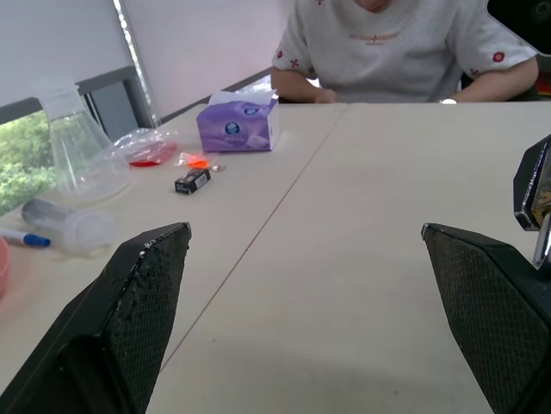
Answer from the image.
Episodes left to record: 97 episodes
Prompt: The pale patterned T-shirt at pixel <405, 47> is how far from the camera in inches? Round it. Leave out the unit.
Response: 32

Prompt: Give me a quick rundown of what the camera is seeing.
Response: A pale tabletop with a thin red line running across it, seen between two black gripper fingers. Various items sit along the left side, including a purple tissue pack, a clear flask and a small black box. Someone in a light top is sitting at the far side.

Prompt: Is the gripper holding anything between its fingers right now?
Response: No, the gap between the fingers is empty.

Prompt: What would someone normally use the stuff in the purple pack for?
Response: Wiping hands, faces or small spills.

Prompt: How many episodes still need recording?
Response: 97 episodes

